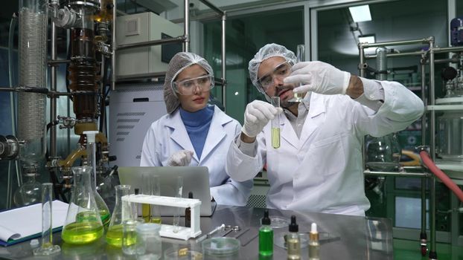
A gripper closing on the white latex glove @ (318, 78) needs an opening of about 0.1m.
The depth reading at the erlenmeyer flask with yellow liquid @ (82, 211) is 1.2m.
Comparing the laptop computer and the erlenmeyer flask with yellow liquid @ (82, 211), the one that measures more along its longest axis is the laptop computer.
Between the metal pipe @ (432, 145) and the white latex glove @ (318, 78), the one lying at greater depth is the metal pipe.
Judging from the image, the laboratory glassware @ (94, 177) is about 0.3m long.
